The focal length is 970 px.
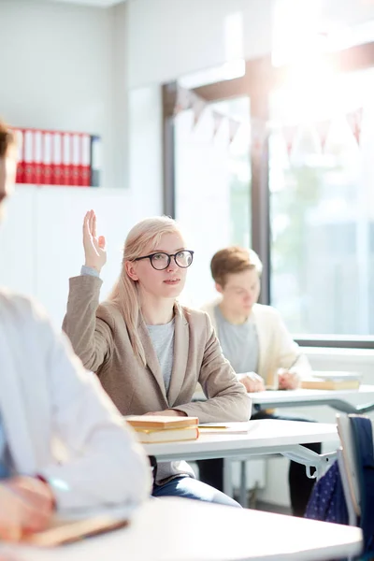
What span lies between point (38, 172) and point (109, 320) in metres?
2.75

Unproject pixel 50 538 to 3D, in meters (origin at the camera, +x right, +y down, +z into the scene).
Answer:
(-0.19, 0.35, 1.32)

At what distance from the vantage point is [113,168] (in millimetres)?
6098

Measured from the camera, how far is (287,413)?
16.8 ft

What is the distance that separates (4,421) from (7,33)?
462 centimetres

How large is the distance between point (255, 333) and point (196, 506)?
9.61 feet

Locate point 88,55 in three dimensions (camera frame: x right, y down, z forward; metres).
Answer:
(-0.61, -1.40, 6.02)

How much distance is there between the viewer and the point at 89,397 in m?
1.52

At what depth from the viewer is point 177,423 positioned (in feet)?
7.98

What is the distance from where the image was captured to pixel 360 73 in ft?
16.4

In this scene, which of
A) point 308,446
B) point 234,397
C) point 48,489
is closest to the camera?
point 48,489

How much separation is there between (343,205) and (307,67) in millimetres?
777

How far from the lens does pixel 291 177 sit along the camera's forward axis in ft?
18.0

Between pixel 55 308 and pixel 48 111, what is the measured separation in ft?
4.16

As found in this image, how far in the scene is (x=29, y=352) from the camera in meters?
1.54

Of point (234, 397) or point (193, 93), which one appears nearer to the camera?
point (234, 397)

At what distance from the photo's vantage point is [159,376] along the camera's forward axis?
292cm

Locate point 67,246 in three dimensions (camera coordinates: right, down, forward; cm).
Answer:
(-67, -19, 542)

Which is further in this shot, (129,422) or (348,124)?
(348,124)

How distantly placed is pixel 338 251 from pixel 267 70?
109 centimetres

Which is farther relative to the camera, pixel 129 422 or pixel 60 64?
pixel 60 64

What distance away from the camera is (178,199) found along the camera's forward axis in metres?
6.20

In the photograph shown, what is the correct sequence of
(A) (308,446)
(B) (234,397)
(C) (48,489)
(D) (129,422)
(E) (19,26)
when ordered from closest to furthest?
(C) (48,489) → (D) (129,422) → (B) (234,397) → (A) (308,446) → (E) (19,26)
